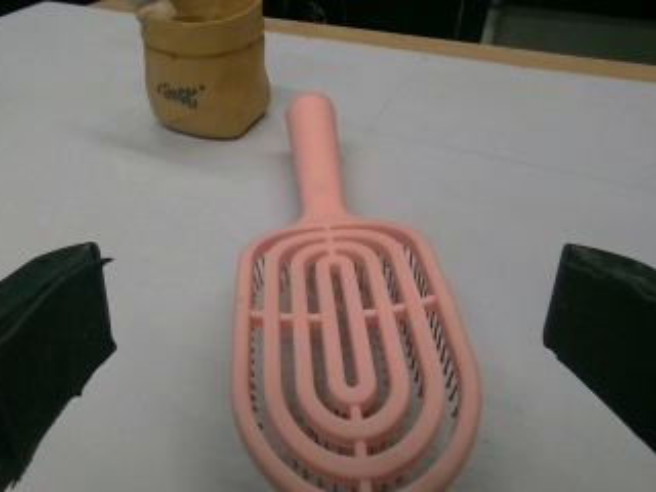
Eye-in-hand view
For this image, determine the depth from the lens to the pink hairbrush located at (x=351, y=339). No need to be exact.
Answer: 6 inches.
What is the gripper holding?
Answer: nothing
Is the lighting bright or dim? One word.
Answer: Dim
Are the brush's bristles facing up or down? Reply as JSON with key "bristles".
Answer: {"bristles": "down"}
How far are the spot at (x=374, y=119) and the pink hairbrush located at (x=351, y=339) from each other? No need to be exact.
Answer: 8 inches.
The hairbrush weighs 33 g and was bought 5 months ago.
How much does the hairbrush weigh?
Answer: 33 g
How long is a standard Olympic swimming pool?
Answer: An Olympic swimming pool is 50 metres long.
